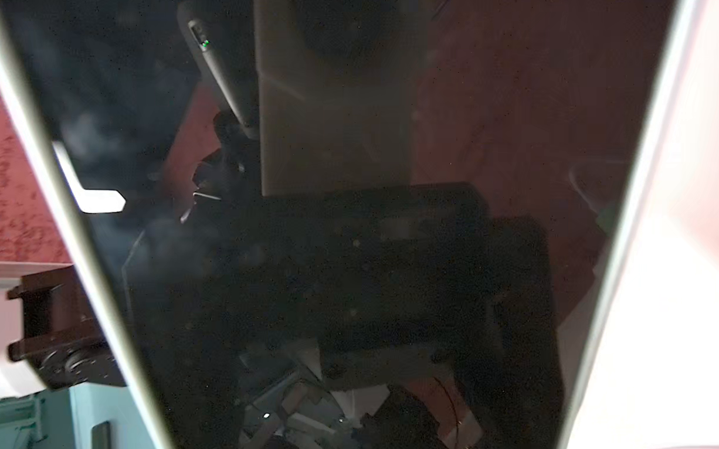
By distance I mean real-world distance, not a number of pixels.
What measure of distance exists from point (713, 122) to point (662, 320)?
75 millimetres

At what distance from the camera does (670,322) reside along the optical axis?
6.01 inches

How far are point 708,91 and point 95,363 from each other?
0.39 metres

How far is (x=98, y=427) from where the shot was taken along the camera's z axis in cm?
61.9

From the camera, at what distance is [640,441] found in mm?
155

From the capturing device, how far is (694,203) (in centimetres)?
15.2

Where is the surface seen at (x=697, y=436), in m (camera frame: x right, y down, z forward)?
(0.130, 0.076, 0.143)

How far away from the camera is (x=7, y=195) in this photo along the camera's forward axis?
54.5 centimetres

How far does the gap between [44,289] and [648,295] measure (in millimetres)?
384

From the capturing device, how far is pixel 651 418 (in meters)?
0.15

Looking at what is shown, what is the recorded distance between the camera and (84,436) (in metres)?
0.70

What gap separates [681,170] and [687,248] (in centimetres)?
3.0

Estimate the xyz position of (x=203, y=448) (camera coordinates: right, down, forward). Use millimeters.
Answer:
(-26, 35, 66)

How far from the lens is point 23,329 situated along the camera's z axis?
27.9 cm

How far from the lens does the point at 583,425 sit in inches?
6.71

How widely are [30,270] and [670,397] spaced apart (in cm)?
77.4

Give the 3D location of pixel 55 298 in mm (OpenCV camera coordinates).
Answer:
(-226, 52, 301)
